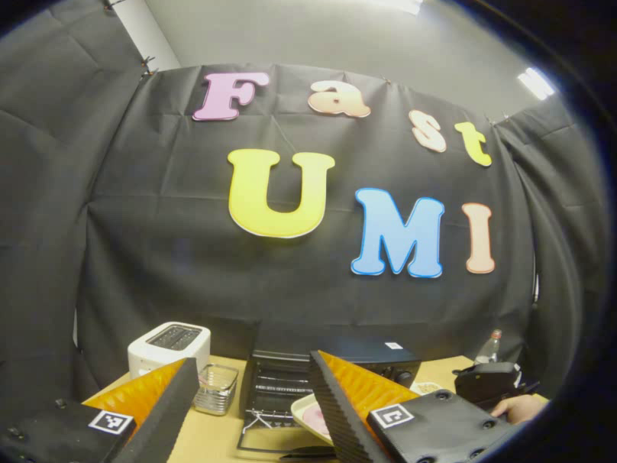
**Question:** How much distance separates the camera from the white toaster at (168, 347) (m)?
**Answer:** ~0.366m

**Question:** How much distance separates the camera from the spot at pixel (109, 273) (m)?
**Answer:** ~0.600m

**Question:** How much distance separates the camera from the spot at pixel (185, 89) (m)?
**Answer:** ~0.833m

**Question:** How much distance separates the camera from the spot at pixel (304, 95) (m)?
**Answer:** ~0.917m

